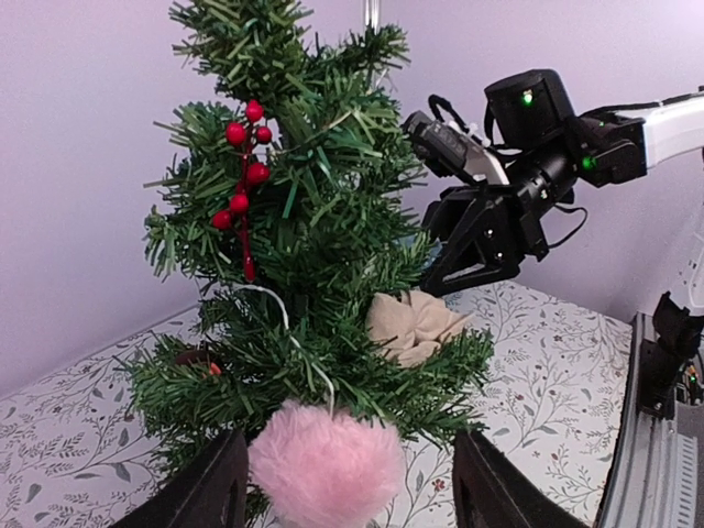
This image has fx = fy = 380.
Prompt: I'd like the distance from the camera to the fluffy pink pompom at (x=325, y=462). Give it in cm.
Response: about 12.1 centimetres

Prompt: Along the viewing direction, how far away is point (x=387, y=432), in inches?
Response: about 5.3 inches

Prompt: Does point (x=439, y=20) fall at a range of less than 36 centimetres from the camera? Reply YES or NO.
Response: NO

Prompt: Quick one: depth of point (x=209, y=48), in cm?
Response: about 14.0 centimetres

